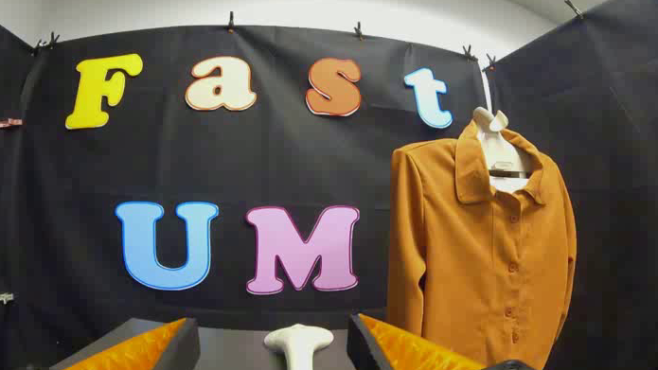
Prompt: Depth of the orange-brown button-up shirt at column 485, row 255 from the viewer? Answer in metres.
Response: roughly 0.457m

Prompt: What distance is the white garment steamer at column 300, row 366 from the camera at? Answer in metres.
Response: roughly 0.343m

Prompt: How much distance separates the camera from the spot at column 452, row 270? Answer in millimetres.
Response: roughly 443mm

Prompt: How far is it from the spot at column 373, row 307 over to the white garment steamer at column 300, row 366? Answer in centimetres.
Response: roughly 69.1cm

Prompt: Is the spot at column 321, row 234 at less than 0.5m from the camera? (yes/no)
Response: no

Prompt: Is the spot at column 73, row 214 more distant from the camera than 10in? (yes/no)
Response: yes

